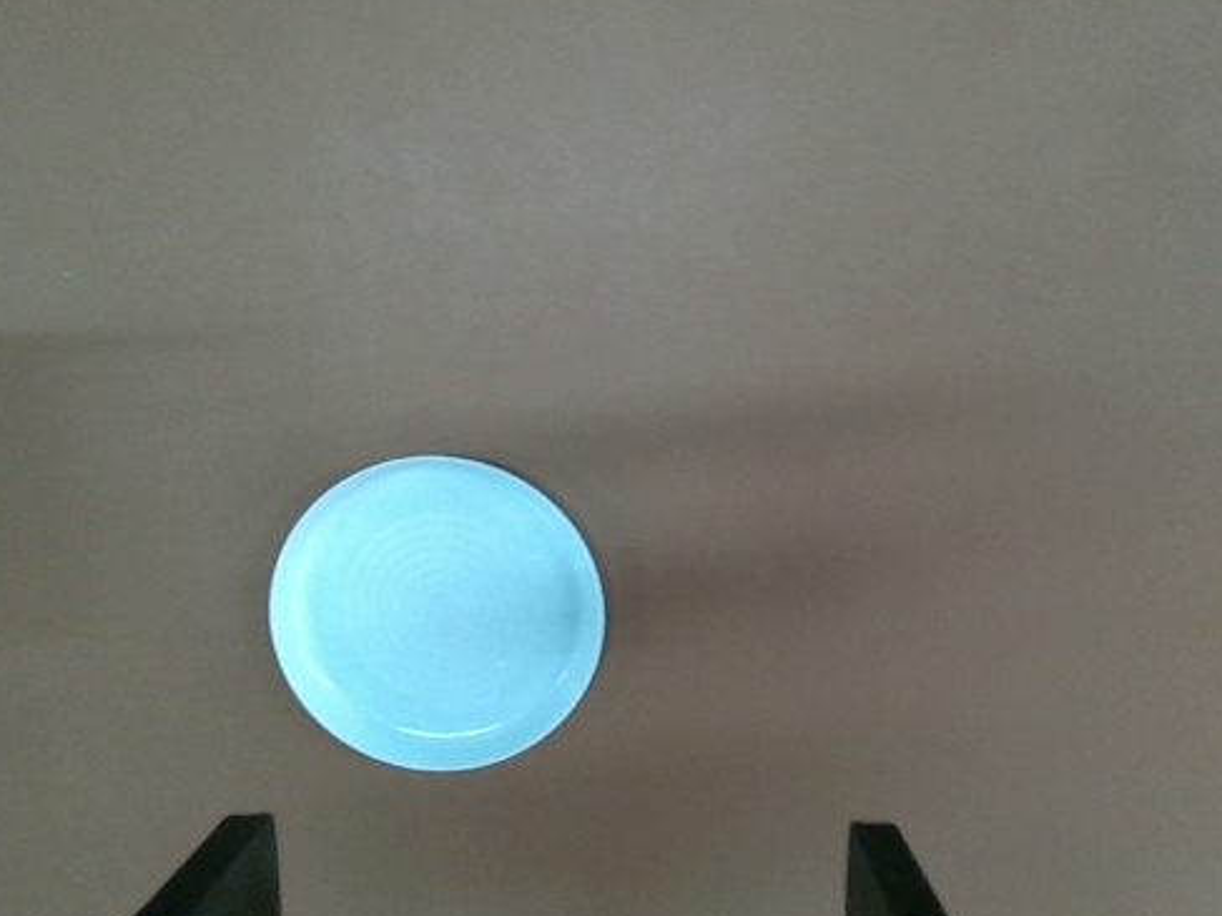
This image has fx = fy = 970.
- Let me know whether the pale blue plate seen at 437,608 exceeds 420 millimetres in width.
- no
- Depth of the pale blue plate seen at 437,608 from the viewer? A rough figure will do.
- 0.56 metres
